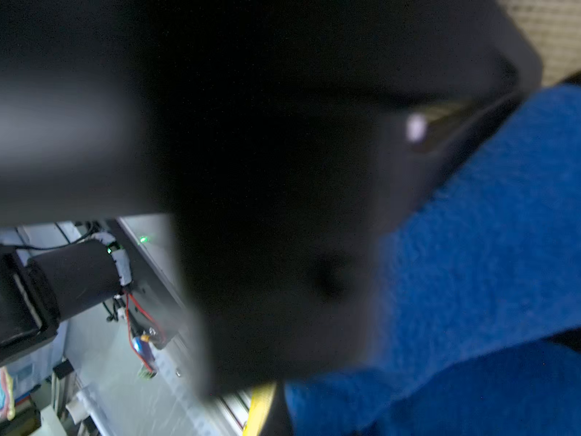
Q1. From the camera's viewpoint, is the point at (143,359) closer in than the point at (573,65)?
A1. no

Q2. Is the point at (98,225) at less than 10 cm from the camera?
A2. no

Q3. Is the separation between the point at (18,342) and the camera under 10 cm?
A3. no

